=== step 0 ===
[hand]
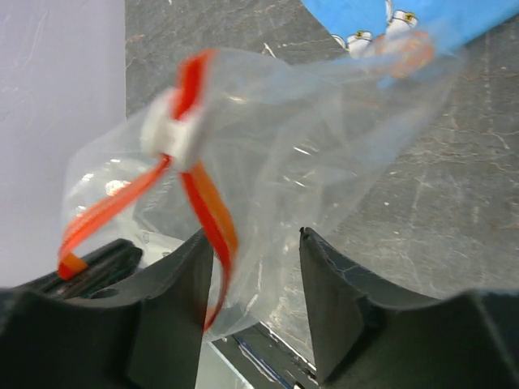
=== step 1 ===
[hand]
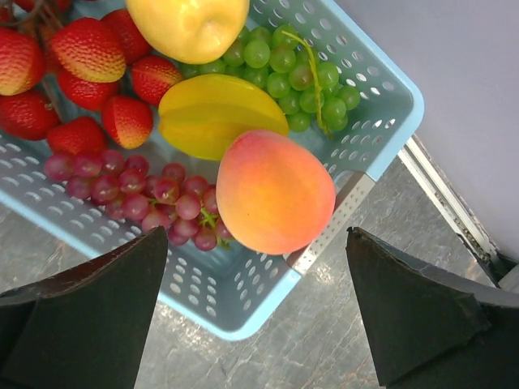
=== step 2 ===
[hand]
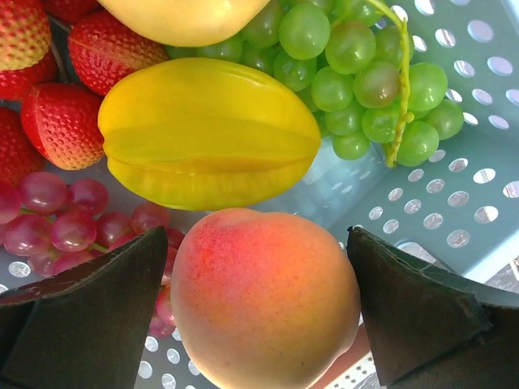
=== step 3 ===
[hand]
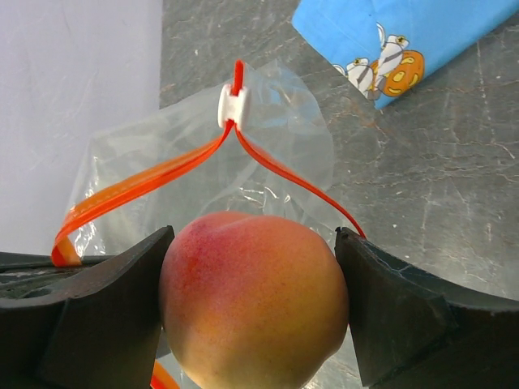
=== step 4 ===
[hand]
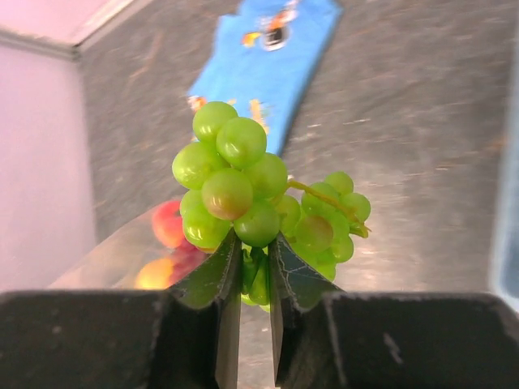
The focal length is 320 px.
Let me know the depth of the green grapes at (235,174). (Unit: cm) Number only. 12.5
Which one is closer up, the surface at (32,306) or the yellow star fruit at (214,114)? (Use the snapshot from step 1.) surface at (32,306)
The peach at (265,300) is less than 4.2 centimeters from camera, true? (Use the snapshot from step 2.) Nope
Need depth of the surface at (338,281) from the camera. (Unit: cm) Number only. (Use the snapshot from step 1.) 30.8
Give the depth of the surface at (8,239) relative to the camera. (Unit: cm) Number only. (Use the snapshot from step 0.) 60.8
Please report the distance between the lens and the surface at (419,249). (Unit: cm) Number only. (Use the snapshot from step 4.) 33.3
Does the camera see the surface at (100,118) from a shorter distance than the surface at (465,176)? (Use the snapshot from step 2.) Yep
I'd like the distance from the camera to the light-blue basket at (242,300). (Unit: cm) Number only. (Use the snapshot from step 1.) 22.8
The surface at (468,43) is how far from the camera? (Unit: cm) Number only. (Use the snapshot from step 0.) 21.1
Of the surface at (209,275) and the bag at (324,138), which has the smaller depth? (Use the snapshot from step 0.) surface at (209,275)
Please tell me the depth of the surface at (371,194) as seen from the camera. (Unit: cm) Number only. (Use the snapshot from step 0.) 27.9
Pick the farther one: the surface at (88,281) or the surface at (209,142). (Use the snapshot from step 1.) surface at (209,142)
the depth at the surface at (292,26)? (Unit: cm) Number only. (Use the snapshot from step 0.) 30.5
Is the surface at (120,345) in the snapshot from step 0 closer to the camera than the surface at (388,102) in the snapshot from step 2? Yep
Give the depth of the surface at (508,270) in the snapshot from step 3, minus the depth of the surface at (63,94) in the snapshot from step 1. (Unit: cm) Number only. -3.1
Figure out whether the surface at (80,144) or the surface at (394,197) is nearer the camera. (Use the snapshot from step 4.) surface at (394,197)
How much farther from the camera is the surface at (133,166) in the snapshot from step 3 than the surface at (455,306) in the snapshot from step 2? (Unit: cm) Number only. 61.4
